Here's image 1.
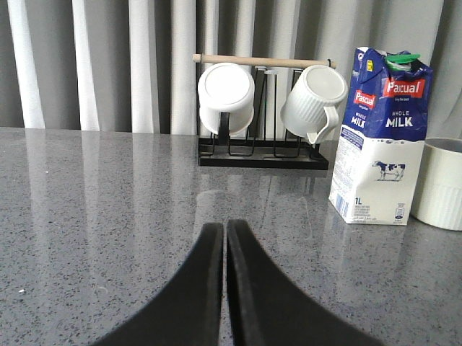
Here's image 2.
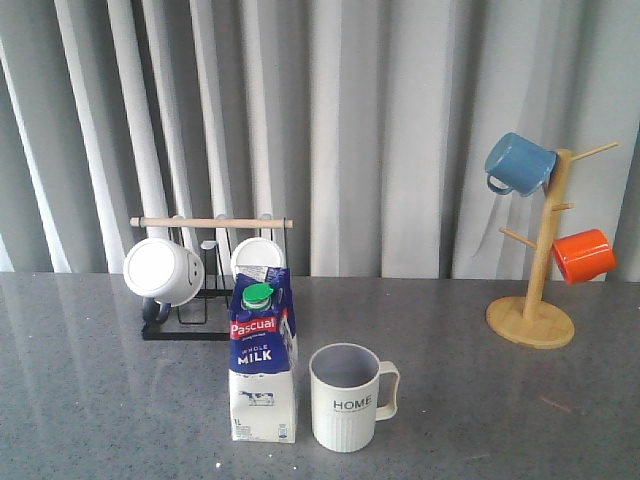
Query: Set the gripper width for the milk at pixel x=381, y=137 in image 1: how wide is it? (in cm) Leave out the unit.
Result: 10.0
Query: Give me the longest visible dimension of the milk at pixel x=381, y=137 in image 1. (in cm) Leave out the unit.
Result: 20.0
